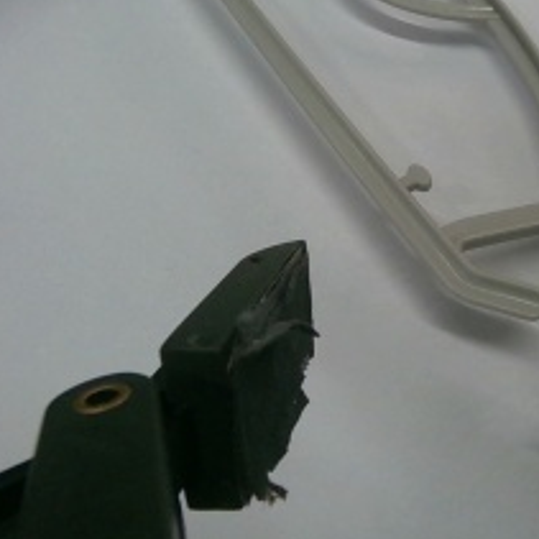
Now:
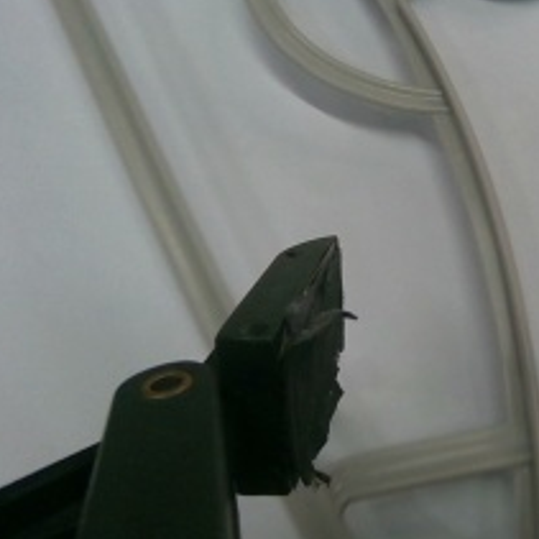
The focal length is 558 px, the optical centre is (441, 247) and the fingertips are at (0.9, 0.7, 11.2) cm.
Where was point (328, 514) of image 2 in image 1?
[446, 259]
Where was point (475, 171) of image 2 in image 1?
[526, 55]
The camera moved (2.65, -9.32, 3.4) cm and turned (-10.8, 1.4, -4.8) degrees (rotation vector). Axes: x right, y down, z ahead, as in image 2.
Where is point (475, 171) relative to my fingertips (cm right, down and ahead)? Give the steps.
In image 1: (526, 55)
Lens distortion: small
Corrected for the turn = (526, 55) rotated by (10.8, -1.4, 4.8) degrees = (541, -63)
Parallax in y = -63 - 171 = -234 px
Pixels from centre = -63 - 247 = -310 px
Depth = (focal length × move down - pixels from centre × move ahead) / parallax = (558 × (-9.32) - (-310) × 3.4) / (-234) = (-5200.56 - (-1054)) / (-234) = -4146.56 / (-234) = 17.7 cm
Right of the camera = (x - centre x) × depth / focal length = (475 - 441) × 17.7 / 558 = 1.1 cm
Down from the camera = (y - centre y) × depth / focal length = (171 - 247) × 17.7 / 558 = -2.4 cm
Offset = (right, down, depth) - fingertips = (1.1, -2.4, 17.7) - (0.9, 0.7, 11.2) = (0.2, -3.1, 6.5) cm
Is that point where the fingertips would close? no
